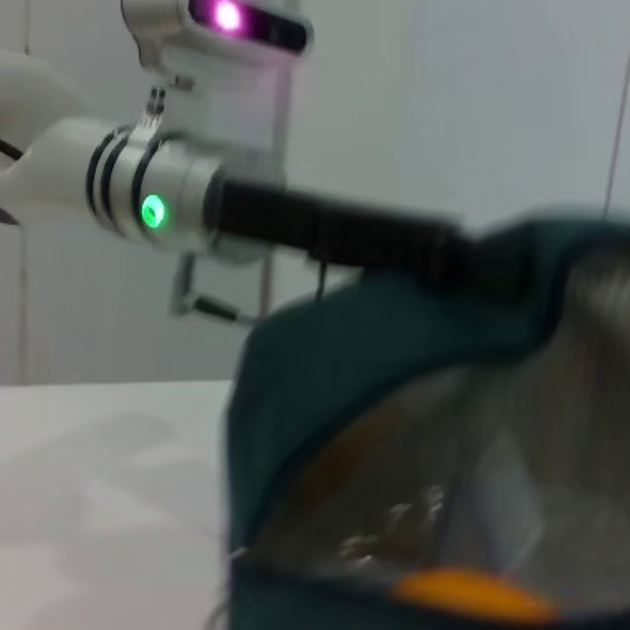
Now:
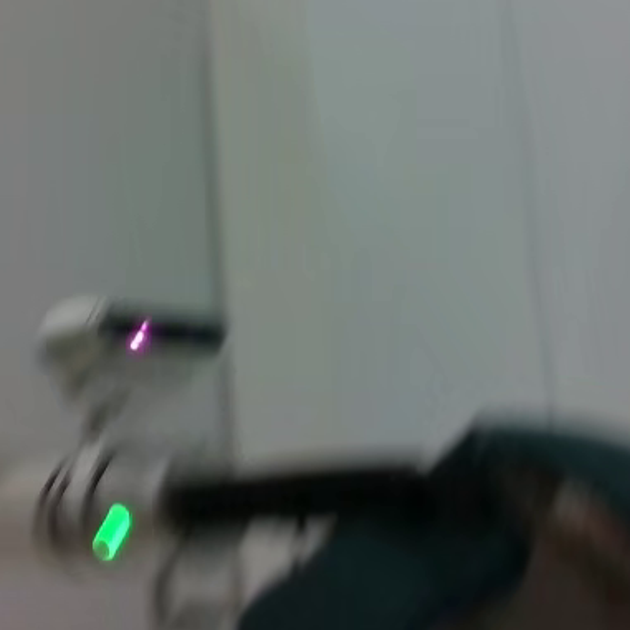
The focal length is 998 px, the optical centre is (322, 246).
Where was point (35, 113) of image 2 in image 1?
out of view
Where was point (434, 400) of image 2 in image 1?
[501, 90]
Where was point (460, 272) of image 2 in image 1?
out of view
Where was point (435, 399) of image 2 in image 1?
[503, 89]
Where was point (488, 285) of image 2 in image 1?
out of view
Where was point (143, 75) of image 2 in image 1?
out of view
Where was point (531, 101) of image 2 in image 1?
out of view
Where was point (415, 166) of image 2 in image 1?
out of view
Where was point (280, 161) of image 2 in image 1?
out of view
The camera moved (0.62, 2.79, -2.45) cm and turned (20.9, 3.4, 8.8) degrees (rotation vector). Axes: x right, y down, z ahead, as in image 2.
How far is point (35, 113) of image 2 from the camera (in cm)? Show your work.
Match in image 1: out of view, so can't triangulate
Estimated depth ≈ 134.3 cm
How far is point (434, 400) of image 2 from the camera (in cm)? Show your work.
Match in image 1: (501, 90)
Lens distortion: small
Without the rotation = (501, 90) rotated by (-20.9, -3.4, -8.8) degrees = (443, 436)
Parallax in y = 436 - 400 = 36 px
Pixels from centre = 436 - 246 = 190 px
Depth = (focal length × move down - pixels from centre × move ahead) / parallax = (998 × 2.79 - 190 × (-2.45)) / 36 = (2784.42 - (-465.5)) / 36 = 3249.92 / 36 = 90.3 cm
